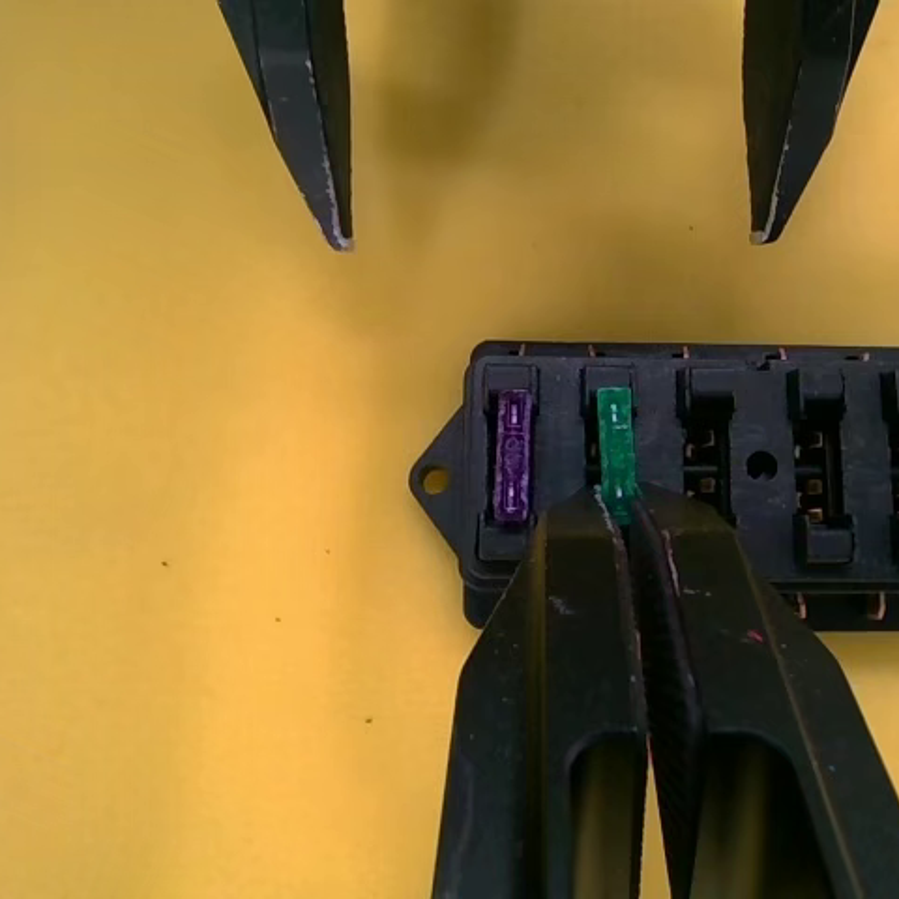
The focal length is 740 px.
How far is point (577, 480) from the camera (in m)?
0.110
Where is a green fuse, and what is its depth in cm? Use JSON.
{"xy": [617, 439], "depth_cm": 10.7}
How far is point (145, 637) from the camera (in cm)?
12.8
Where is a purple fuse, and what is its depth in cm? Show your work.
Location: (512, 431)
Edge pixels: (510, 523), (515, 390)
Size in pixels = sqrt((515 - 510)^2 + (523 - 390)^2) = 133 px
Real size: about 1.9 cm
Depth = focal length * real size / size in pixels = 740 * 1.9 / 133 = 10.6 cm
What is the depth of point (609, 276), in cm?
14.4
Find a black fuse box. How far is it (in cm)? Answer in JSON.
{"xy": [875, 472], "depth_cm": 11.1}
